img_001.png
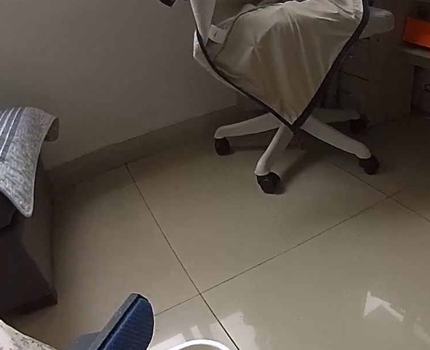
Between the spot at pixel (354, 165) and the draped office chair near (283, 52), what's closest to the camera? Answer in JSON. {"value": "draped office chair near (283, 52)"}
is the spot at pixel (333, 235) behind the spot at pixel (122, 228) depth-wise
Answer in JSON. {"value": false}
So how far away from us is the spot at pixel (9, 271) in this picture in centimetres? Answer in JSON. {"value_cm": 68.3}
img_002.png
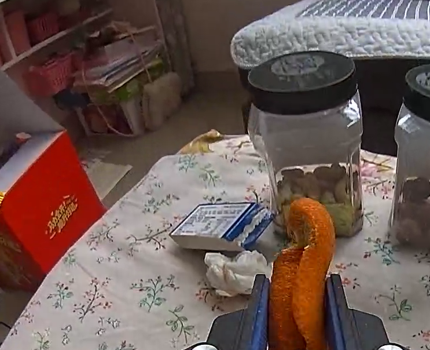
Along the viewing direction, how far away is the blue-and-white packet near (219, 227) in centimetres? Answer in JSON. {"value_cm": 34.0}
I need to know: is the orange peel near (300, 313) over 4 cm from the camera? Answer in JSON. {"value": true}
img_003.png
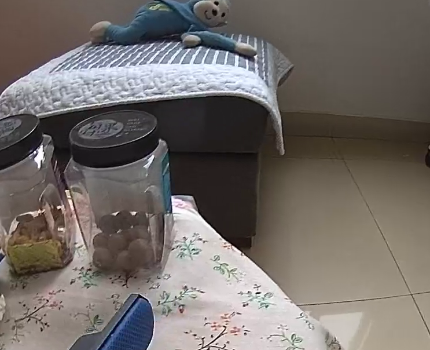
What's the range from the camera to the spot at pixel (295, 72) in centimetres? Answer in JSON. {"value_cm": 117.4}
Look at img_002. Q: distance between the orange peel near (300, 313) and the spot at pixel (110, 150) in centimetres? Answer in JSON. {"value_cm": 123.0}
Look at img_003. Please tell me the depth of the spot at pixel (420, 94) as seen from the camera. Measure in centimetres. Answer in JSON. {"value_cm": 116.9}
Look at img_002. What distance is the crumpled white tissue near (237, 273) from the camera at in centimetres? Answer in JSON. {"value_cm": 29.4}
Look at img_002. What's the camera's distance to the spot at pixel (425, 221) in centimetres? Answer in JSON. {"value_cm": 27.3}
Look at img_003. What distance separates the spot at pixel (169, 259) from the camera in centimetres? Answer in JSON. {"value_cm": 40.5}
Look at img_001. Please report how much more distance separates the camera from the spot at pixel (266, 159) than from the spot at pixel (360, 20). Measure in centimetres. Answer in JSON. {"value_cm": 26.1}
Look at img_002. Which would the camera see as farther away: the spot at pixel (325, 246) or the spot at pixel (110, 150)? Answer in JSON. {"value": "spot at pixel (110, 150)"}
